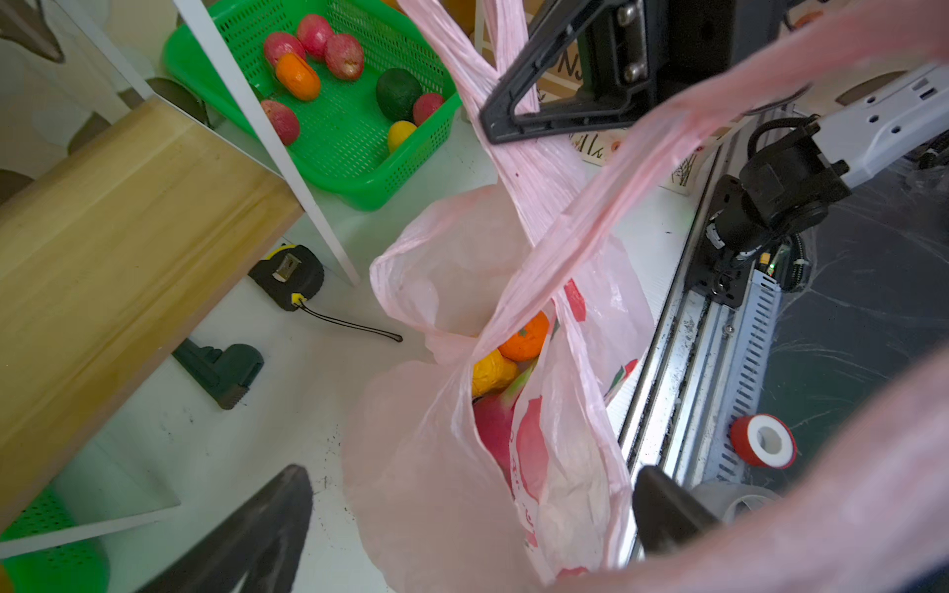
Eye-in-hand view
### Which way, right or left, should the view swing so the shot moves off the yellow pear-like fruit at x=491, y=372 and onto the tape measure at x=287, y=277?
Left

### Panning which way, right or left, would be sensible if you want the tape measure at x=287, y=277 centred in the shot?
Left

